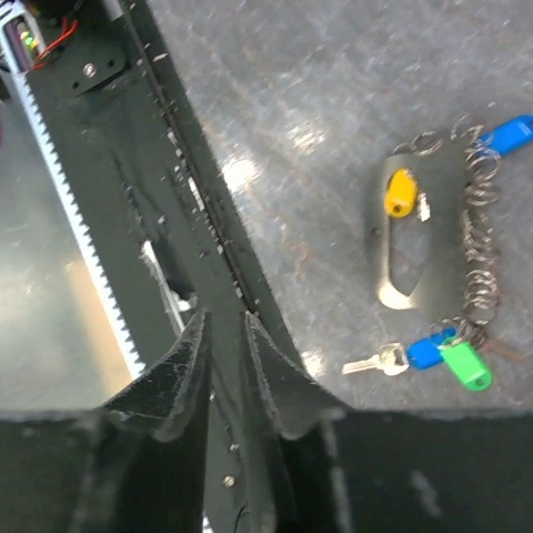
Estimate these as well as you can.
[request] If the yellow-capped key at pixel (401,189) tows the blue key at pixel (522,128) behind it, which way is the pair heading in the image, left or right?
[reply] Left
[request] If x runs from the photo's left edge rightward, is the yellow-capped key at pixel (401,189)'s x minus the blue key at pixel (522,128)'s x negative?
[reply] Yes
